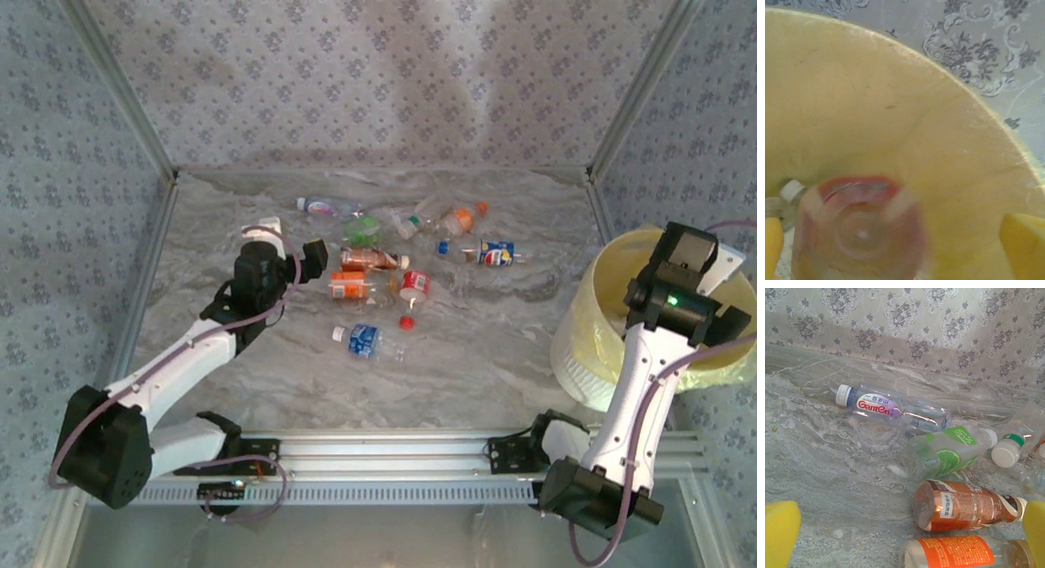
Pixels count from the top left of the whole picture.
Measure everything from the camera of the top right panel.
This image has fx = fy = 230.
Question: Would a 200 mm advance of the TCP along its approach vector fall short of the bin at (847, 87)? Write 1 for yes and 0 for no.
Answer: 0

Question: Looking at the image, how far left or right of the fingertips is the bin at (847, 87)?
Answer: 3.1 cm to the left.

